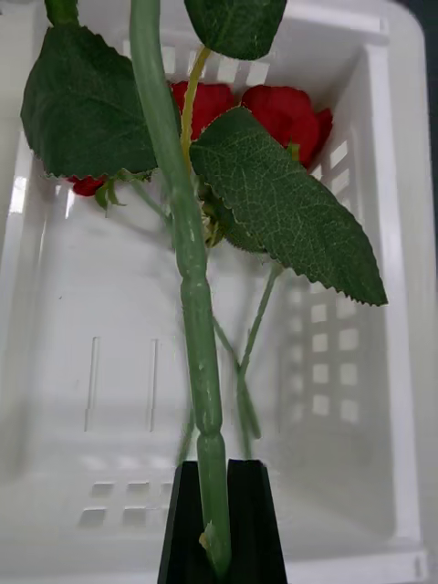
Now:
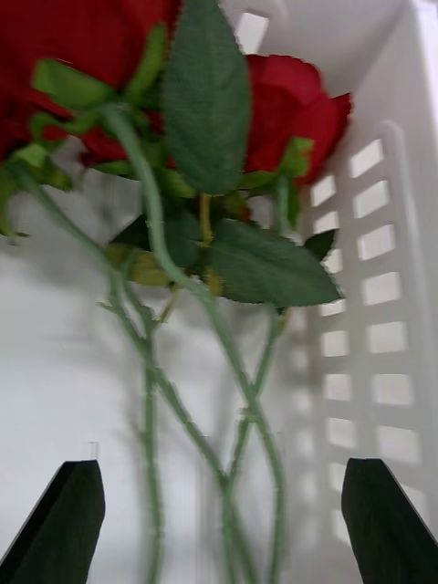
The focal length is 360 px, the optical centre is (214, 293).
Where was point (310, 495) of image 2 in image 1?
[299, 384]
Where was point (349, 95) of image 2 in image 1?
[329, 109]
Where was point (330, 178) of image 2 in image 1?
[320, 166]
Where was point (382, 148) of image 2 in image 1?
[348, 146]
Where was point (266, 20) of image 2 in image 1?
[269, 65]
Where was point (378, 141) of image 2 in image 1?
[346, 141]
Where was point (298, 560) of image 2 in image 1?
[288, 423]
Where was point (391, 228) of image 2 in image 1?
[350, 200]
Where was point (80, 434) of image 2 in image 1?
[150, 332]
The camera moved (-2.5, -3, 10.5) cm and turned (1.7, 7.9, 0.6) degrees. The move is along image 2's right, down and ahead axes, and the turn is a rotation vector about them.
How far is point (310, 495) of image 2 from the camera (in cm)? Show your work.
In image 1: (299, 384)
Lens distortion: small
Without the rotation = (299, 384) rotated by (-1.7, -7.9, -0.6) degrees = (249, 393)
Shift in y = 393 - 495 = -102 px
Pixels from centre = 393 - 293 = 100 px
Depth = (focal length * move down - pixels from centre * move ahead) / shift = (360 * (-3) - 100 * 10.5) / (-102) = (-1080 - 1050) / (-102) = -2130 / (-102) = 20.9 cm
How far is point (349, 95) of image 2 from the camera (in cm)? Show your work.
In image 1: (329, 109)
Lens distortion: small
Without the rotation = (329, 109) rotated by (-1.7, -7.9, -0.6) degrees = (273, 127)
Shift in x = 273 - 349 = -76 px
Pixels from centre = 273 - 214 = 59 px
Depth = (focal length * move right - pixels from centre * move ahead) / shift = (360 * (-2.5) - 59 * 10.5) / (-76) = (-900 - 619.5) / (-76) = -1519.5 / (-76) = 20.0 cm
